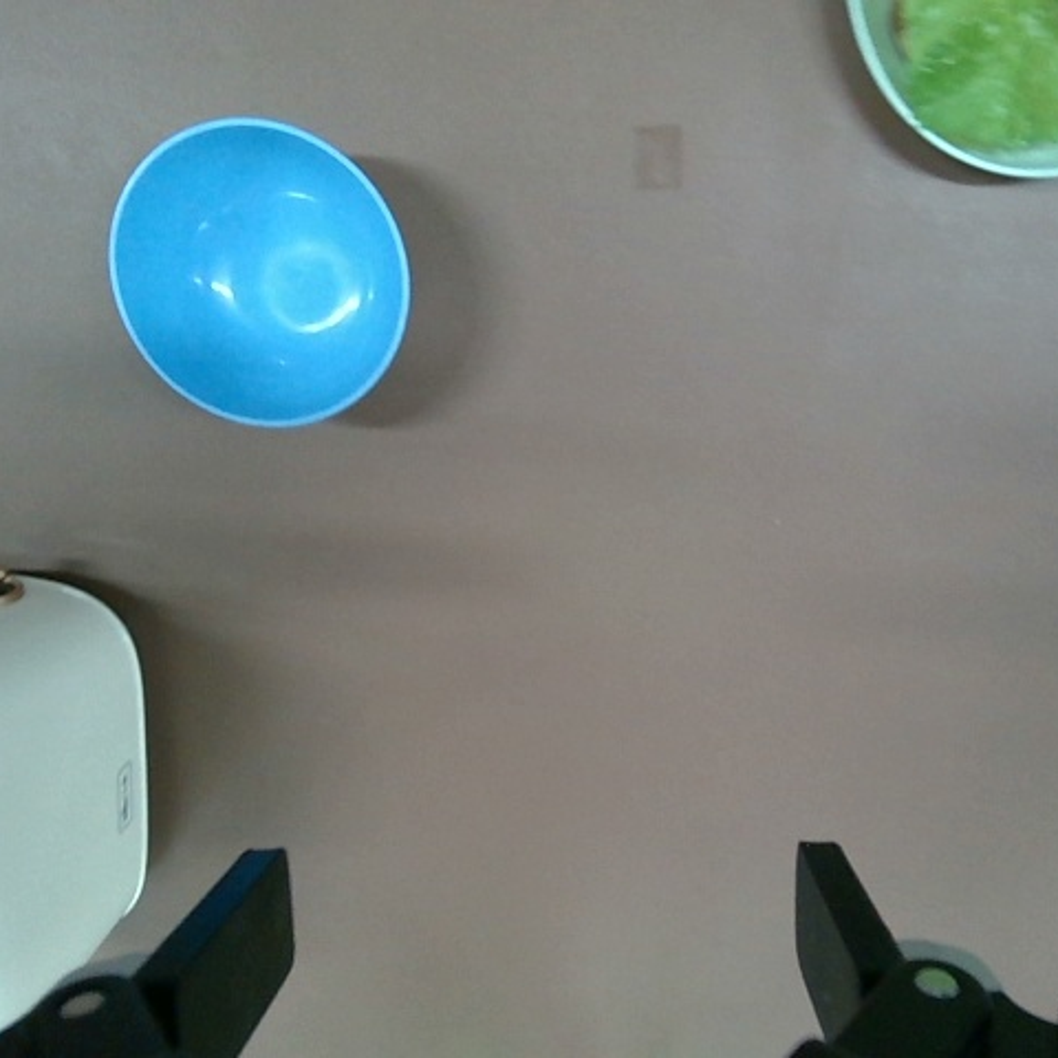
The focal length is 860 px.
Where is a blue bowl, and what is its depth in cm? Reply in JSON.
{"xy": [258, 265], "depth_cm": 43.1}
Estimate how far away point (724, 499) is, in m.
0.478
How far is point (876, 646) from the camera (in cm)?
50.6
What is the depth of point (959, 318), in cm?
45.0
